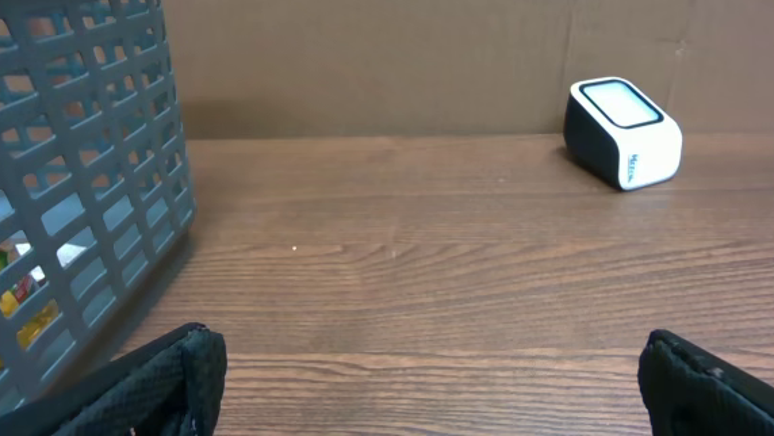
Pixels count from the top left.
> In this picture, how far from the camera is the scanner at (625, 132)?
18.2 inches
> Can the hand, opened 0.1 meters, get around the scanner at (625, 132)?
no
